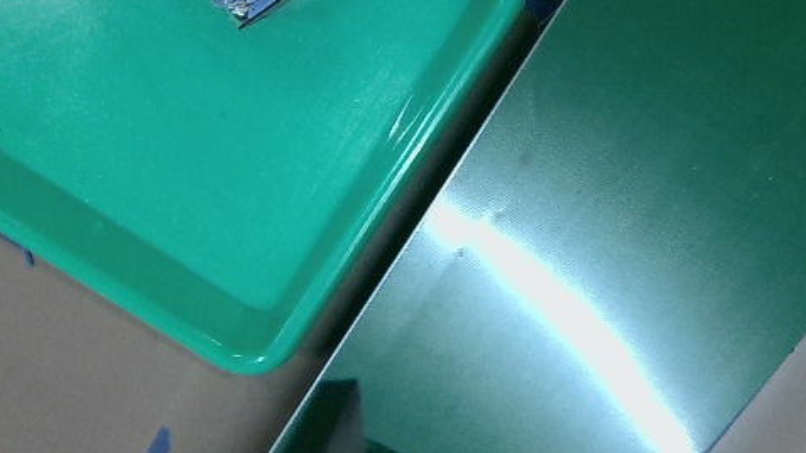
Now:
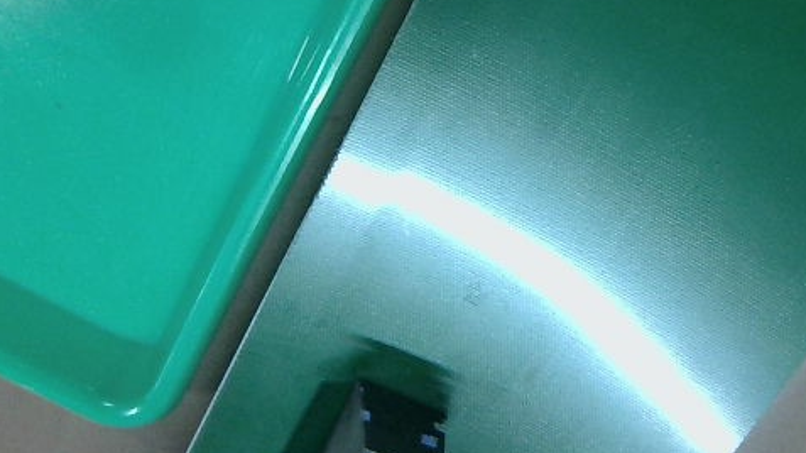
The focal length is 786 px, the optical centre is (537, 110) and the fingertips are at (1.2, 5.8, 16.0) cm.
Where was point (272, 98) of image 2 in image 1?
[392, 120]
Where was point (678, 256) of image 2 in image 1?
[678, 285]
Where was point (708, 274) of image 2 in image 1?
[699, 299]
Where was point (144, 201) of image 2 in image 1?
[278, 195]
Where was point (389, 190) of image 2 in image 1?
[467, 232]
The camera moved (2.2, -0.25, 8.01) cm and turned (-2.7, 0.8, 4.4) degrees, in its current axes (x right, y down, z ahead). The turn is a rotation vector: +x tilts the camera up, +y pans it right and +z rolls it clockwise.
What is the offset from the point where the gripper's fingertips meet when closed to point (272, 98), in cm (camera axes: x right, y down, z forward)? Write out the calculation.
In image 1: (392, 120)
Lens distortion: small
Corrected for the turn = (392, 120) rotated by (2.7, -0.8, -4.4) degrees = (380, 95)
Shift in x = 380 - 272 = 108 px
Pixels from centre = 380 - 537 = -157 px
Depth = (focal length × move right - pixels from centre × move ahead) / shift = (786 × 2.2 - (-157) × 8.01) / 108 = (1729.2 - (-1257.57)) / 108 = 2986.77 / 108 = 27.7 cm
Right of the camera = (x - centre x) × depth / focal length = (272 - 537) × 27.7 / 786 = -9.3 cm
Down from the camera = (y - centre y) × depth / focal length = (98 - 110) × 27.7 / 786 = -0.4 cm
Offset = (right, down, depth) - fingertips = (-9.3, -0.4, 27.7) - (1.2, 5.8, 16.0) = (-10.5, -6.2, 11.7) cm
Between the fingers? no
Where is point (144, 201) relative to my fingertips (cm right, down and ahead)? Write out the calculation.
In image 1: (278, 195)
Lens distortion: small
Corrected for the turn = (278, 195) rotated by (2.7, -0.8, -4.4) degrees = (273, 178)
Shift in x = 273 - 144 = 129 px
Pixels from centre = 273 - 537 = -264 px
Depth = (focal length × move right - pixels from centre × move ahead) / shift = (786 × 2.2 - (-264) × 8.01) / 129 = (1729.2 - (-2114.64)) / 129 = 3843.84 / 129 = 29.8 cm
Right of the camera = (x - centre x) × depth / focal length = (144 - 537) × 29.8 / 786 = -14.9 cm
Down from the camera = (y - centre y) × depth / focal length = (201 - 110) × 29.8 / 786 = 3.5 cm
Offset = (right, down, depth) - fingertips = (-14.9, 3.5, 29.8) - (1.2, 5.8, 16.0) = (-16.1, -2.3, 13.8) cm
Between the fingers? no
